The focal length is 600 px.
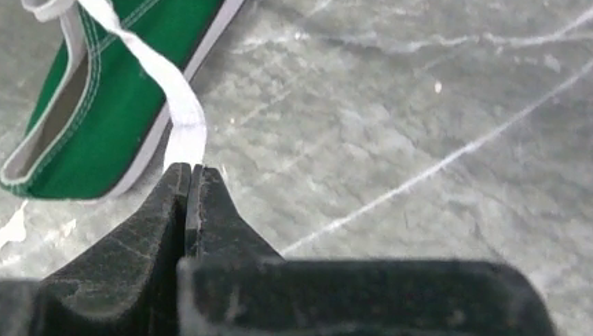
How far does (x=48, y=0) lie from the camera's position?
0.28 metres

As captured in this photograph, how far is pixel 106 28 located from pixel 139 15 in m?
0.02

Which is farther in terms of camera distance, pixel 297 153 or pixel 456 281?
pixel 297 153

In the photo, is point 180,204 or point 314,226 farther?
point 314,226

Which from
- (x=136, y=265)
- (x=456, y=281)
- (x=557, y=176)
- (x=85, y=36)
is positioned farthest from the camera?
(x=557, y=176)

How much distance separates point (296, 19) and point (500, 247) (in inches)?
6.15

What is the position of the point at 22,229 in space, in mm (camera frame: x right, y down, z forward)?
(-173, 39, 363)

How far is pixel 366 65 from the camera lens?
32.3 cm

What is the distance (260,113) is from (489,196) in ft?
0.41

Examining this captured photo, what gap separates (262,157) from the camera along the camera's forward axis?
33.4cm

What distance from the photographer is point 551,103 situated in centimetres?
30.8

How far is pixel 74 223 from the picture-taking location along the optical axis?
0.36 metres

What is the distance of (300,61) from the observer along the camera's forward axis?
1.080ft

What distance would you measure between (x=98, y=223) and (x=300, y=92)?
0.476 ft

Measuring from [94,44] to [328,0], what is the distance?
0.13m

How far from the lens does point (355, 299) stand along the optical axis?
0.03 metres

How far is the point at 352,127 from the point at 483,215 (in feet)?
0.25

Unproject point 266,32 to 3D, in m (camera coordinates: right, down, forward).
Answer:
(-0.017, -0.077, 0.332)

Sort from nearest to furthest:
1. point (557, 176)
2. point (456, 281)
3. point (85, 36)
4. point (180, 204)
point (456, 281), point (180, 204), point (85, 36), point (557, 176)

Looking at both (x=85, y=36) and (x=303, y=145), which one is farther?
(x=303, y=145)

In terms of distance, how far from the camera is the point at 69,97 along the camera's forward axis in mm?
294

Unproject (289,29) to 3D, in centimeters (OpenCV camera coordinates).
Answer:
(-0.4, -7.7, 33.0)

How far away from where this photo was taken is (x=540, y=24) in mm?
307
